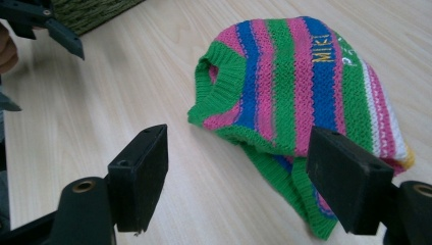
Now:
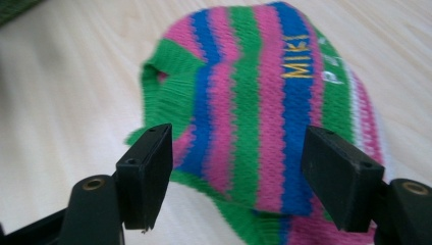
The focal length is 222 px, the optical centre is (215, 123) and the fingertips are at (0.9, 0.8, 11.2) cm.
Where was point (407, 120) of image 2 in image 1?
[410, 103]
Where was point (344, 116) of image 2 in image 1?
[359, 87]
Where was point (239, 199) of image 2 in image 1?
[282, 145]
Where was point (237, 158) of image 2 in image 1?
[278, 122]
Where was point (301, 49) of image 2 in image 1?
[325, 43]
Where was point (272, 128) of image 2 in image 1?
[304, 99]
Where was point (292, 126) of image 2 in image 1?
[319, 96]
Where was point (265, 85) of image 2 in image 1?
[299, 67]
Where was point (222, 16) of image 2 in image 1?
[261, 25]
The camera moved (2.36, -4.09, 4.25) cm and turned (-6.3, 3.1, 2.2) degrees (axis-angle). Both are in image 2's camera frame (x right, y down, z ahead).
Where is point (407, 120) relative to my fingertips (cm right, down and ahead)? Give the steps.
In image 1: (410, 103)
Lens distortion: small
With the camera's turn undone = (410, 103) rotated by (6.3, -3.1, -2.2) degrees = (391, 72)
Disparity in y = 72 − 120 = -48 px
Pixels from centre = 72 − 123 = -51 px
Depth = (focal length × move down − pixels from centre × move ahead) ÷ disparity = (222 × (-4.09) − (-51) × 4.25) ÷ (-48) = (-907.98 − (-216.75)) ÷ (-48) = -691.23 ÷ (-48) = 14.4 cm
Right of the camera ≈ 12.6 cm
Down from the camera ≈ -0.1 cm
From the fingertips = (right, down, depth) − fingertips = (12.6, -0.1, 14.4) − (0.9, 0.8, 11.2) = (11.7, -0.9, 3.2) cm
Would the fingertips close on that exact spot? no
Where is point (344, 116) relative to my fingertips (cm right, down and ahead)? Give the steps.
In image 1: (359, 87)
Lens distortion: small
With the camera's turn undone = (359, 87) rotated by (6.3, -3.1, -2.2) degrees = (344, 58)
Disparity in y = 58 − 116 = -58 px
Pixels from centre = 58 − 123 = -65 px
Depth = (focal length × move down − pixels from centre × move ahead) ÷ disparity = (222 × (-4.09) − (-65) × 4.25) ÷ (-58) = (-907.98 − (-276.25)) ÷ (-58) = -631.73 ÷ (-58) = 10.9 cm
Right of the camera = (x − centre x) × depth ÷ focal length = (344 − 215) × 10.9 ÷ 222 = 6.3 cm
Down from the camera = (y − centre y) × depth ÷ focal length = (116 − 123) × 10.9 ÷ 222 = -0.3 cm
From the fingertips = (right, down, depth) − fingertips = (6.3, -0.3, 10.9) − (0.9, 0.8, 11.2) = (5.4, -1.1, -0.3) cm
Would the fingertips close on that exact spot? no
